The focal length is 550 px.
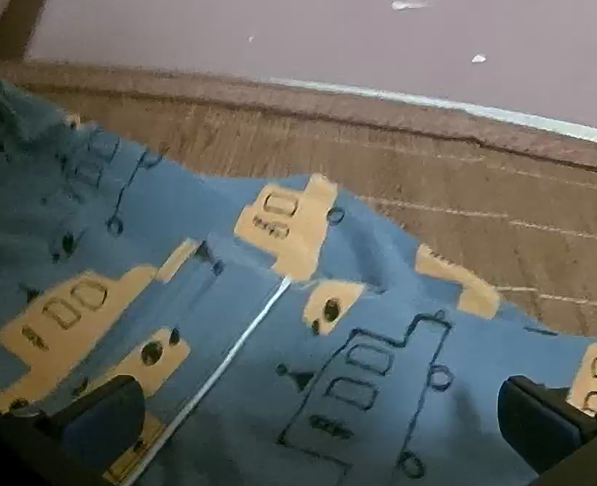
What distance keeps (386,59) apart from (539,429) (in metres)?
0.39

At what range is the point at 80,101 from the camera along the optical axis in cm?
38.2

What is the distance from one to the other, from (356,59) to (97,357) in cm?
34.3

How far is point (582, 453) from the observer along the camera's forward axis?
0.239 ft

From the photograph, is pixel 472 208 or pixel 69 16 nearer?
pixel 472 208

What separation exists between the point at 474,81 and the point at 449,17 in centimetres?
6.3

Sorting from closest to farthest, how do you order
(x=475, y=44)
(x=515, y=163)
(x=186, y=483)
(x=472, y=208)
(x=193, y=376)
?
(x=186, y=483) → (x=193, y=376) → (x=472, y=208) → (x=515, y=163) → (x=475, y=44)

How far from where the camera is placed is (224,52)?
449 millimetres

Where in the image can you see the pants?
(242, 330)

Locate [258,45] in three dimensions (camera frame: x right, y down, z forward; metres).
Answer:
(-0.035, -0.168, 0.444)

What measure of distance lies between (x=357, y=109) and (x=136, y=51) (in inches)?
8.19

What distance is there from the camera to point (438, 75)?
445 mm

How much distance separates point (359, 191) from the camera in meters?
0.32

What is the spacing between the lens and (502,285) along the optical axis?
10.72 inches

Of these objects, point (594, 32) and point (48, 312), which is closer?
point (48, 312)

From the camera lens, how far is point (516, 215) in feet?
1.06

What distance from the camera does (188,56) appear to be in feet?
1.48

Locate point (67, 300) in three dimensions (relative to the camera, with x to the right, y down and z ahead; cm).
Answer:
(-9.6, 2.4, 21.1)
